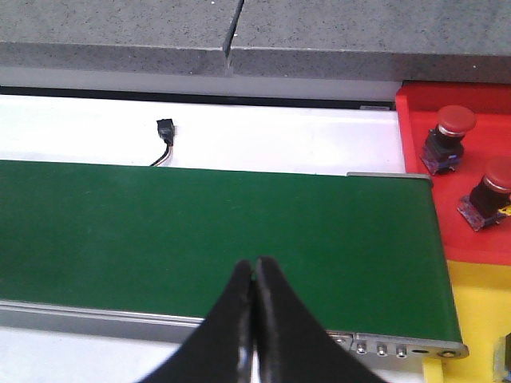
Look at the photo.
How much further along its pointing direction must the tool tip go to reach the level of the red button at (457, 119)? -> around 301 millimetres
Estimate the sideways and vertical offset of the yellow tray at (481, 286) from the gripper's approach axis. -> 207 millimetres right / 149 millimetres down
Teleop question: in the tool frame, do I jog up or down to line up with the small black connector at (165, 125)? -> down
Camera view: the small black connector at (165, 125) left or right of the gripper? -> left
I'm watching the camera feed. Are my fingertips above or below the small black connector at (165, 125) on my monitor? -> below
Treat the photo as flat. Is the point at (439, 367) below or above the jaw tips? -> below
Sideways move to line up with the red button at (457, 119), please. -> 201 millimetres right
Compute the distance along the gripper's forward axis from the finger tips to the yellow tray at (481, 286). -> around 214 millimetres
